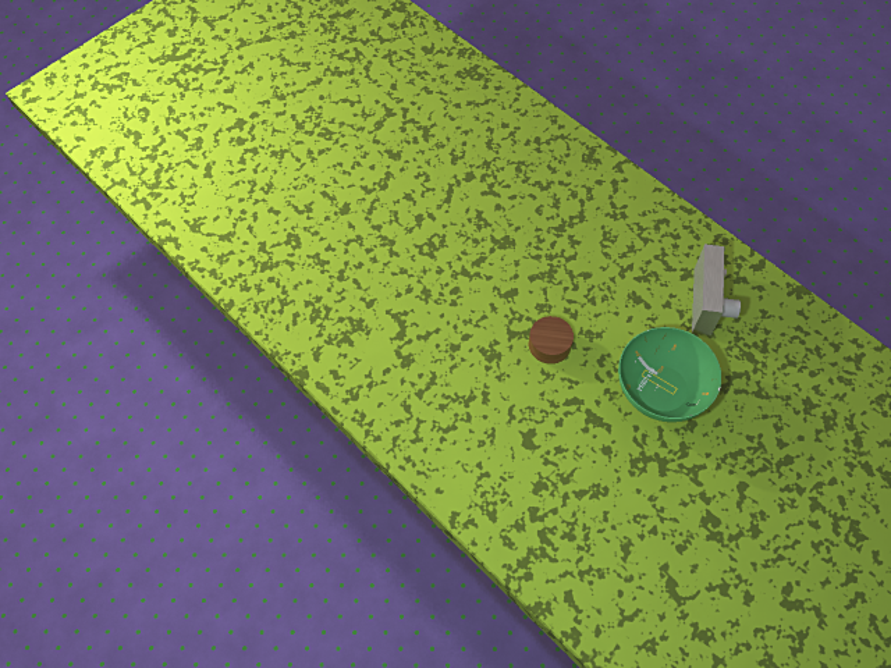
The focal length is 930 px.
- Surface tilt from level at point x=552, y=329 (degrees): 0°
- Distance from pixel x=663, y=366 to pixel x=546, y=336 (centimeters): 13.6 centimeters
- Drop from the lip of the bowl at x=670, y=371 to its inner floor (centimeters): 4.3 centimeters
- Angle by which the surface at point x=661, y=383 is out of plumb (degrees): 90°
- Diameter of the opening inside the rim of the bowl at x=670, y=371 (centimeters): 10.6 centimeters
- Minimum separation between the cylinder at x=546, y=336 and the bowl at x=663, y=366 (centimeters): 5.8 centimeters
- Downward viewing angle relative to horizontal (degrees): 62°
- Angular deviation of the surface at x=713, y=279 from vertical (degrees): 90°
